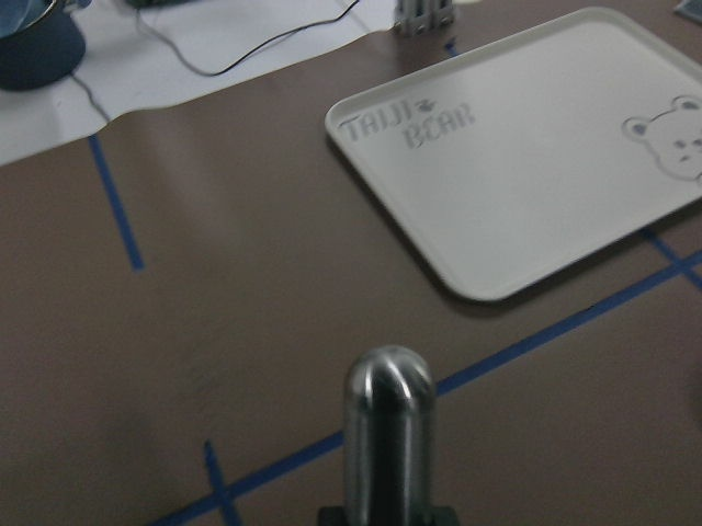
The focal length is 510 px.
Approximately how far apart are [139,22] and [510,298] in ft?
1.839

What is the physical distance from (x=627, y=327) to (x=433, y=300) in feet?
0.471

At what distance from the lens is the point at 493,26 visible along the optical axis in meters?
0.545

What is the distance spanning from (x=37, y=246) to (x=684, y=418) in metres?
0.510

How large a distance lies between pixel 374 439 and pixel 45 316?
360mm

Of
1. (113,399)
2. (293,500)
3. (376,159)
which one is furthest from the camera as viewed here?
(376,159)

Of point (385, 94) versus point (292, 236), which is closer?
point (292, 236)

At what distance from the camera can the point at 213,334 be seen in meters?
0.384

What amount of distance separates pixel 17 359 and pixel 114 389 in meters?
0.082

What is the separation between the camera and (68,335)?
38.6 cm

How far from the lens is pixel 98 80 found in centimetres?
57.7

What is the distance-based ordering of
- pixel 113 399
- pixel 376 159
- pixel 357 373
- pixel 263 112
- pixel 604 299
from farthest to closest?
pixel 263 112, pixel 376 159, pixel 604 299, pixel 113 399, pixel 357 373

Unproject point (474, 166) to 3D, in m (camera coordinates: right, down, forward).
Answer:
(0.108, -0.088, 0.451)

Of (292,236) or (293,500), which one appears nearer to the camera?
(293,500)

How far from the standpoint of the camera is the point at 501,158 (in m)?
0.454

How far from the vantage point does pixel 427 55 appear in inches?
20.74

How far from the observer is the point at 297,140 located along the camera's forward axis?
474 millimetres

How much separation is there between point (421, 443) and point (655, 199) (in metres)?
0.393

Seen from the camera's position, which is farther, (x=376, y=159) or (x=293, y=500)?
(x=376, y=159)

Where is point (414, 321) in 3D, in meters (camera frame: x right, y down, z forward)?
(0.047, 0.042, 0.383)

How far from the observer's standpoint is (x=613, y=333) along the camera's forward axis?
376mm

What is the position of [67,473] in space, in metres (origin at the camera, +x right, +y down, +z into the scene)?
(-0.189, 0.139, 0.338)

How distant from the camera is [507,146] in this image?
18.14 inches
